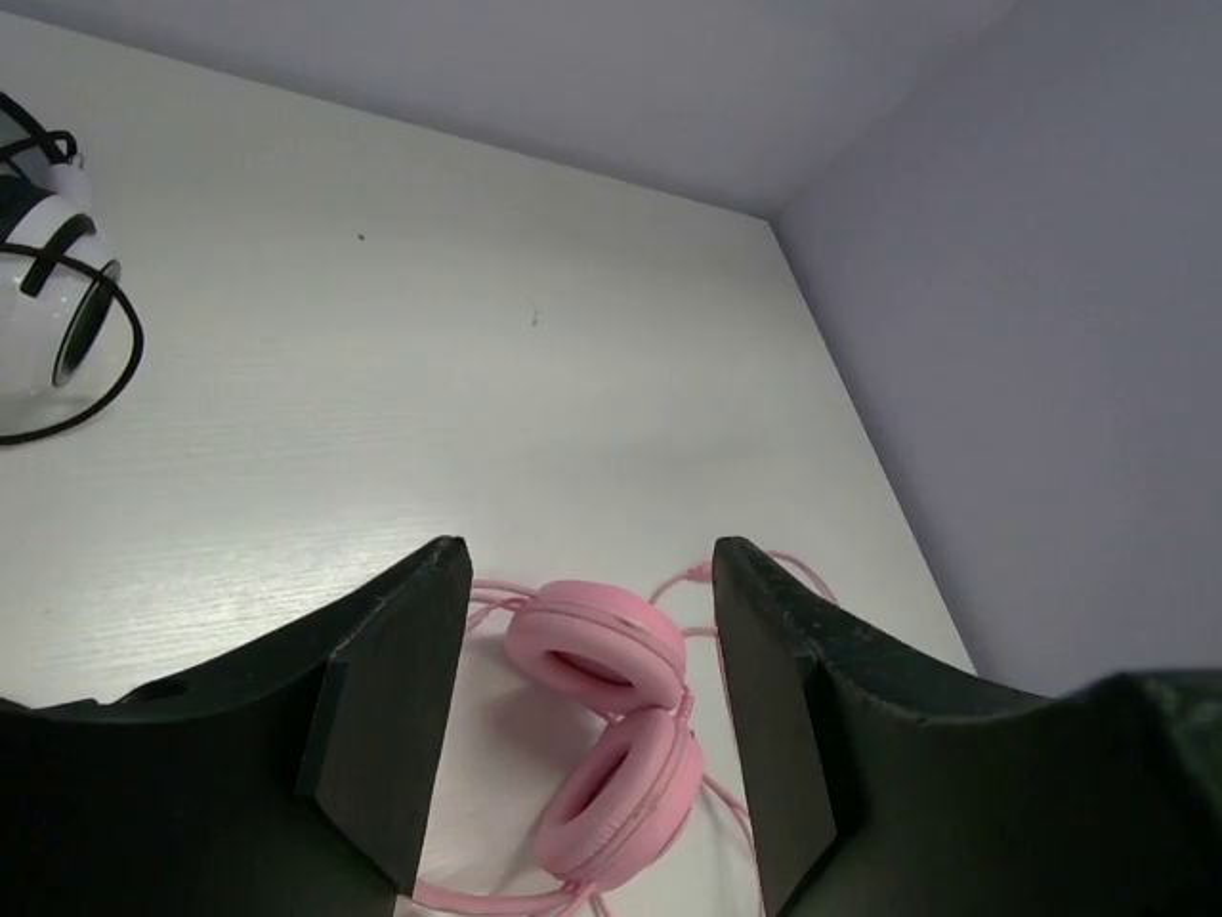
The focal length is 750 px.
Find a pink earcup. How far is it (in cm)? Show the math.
Position in the image: (592, 640)
Opposite edges: (525, 607), (682, 686)
Apparent size = √((682 − 525)² + (686 − 607)²) = 176 px
True size ≈ 9.7 cm
Distance = focal length × true size ÷ apparent size = 750 × 9.7 ÷ 176 = 41.3 cm
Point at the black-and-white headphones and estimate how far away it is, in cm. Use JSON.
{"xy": [58, 262], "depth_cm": 31.1}
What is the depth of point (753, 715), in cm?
11.1
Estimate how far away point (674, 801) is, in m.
0.37
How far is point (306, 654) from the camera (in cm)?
8.7
